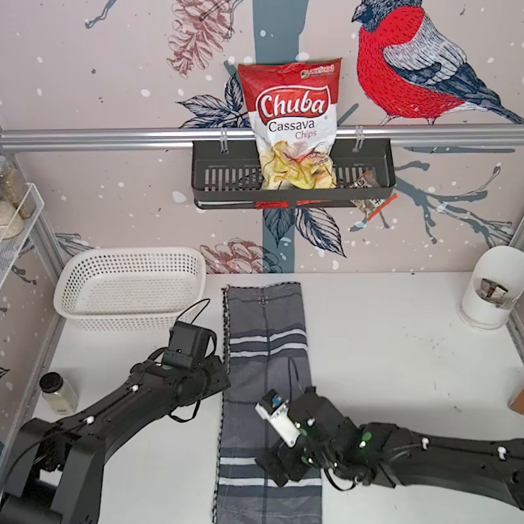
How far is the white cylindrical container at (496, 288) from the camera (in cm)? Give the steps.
Edges: (479, 328), (513, 248)
True span ≈ 20.1 cm
Apparent span = √((513 - 479)² + (328 - 248)²) = 87 px
Focal length ≈ 460 px
Depth = focal length × true span / apparent span = 460 × 20.1 / 87 = 106.3 cm
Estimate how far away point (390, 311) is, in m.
1.157
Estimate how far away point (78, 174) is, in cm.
105.6
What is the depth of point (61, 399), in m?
0.941
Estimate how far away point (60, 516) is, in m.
0.456
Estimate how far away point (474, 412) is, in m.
0.988
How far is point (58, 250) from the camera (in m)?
1.194
